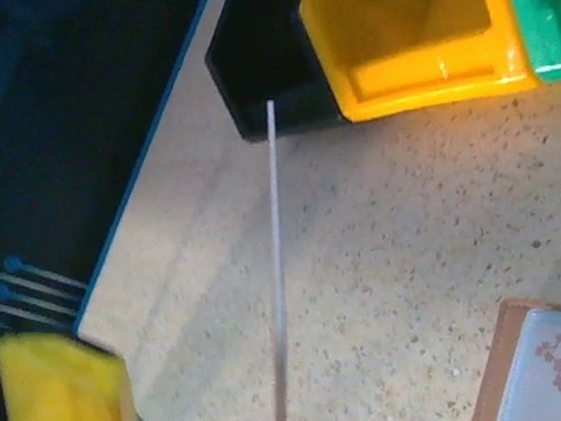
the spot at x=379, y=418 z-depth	28.1 cm.
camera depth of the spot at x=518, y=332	23.2 cm.
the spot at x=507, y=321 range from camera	24.0 cm.
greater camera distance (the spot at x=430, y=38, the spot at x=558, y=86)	The spot at x=430, y=38.
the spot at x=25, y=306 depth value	74.6 cm.
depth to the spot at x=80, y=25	75.5 cm.
